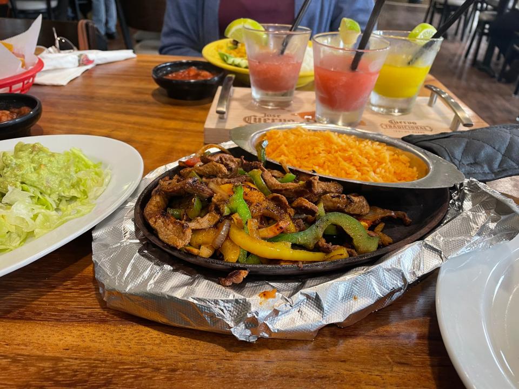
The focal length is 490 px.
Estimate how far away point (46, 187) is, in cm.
47.5
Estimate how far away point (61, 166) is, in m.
0.493
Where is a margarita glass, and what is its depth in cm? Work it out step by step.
Pixel: (343, 80)
Opposite edges: (333, 123), (357, 39)
Size in the image = sqrt((357 - 333)^2 + (123 - 39)^2) = 87 px
True size ≈ 10.9 cm
Depth = focal length * true size / size in the image = 490 * 10.9 / 87 = 61.4 cm
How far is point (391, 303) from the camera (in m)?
0.411
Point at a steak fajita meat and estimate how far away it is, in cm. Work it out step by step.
Pixel: (166, 222)
Opposite edges: (150, 199), (183, 246)
Size in the image = sqrt((183 - 150)^2 + (246 - 199)^2) = 57 px
True size ≈ 4.9 cm
Depth = focal length * true size / size in the image = 490 * 4.9 / 57 = 42.1 cm
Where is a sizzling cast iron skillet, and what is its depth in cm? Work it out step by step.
Pixel: (380, 197)
Opposite edges: (147, 238), (445, 212)
Size in the image = sqrt((445 - 147)^2 + (238 - 212)^2) = 299 px
True size ≈ 28.3 cm
Depth = focal length * true size / size in the image = 490 * 28.3 / 299 = 46.4 cm
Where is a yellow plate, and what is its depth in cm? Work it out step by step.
Pixel: (241, 72)
Opposite edges: (201, 52), (311, 81)
Size in the image = sqrt((311 - 201)^2 + (81 - 52)^2) = 114 px
True size ≈ 17.7 cm
Depth = focal length * true size / size in the image = 490 * 17.7 / 114 = 76.1 cm
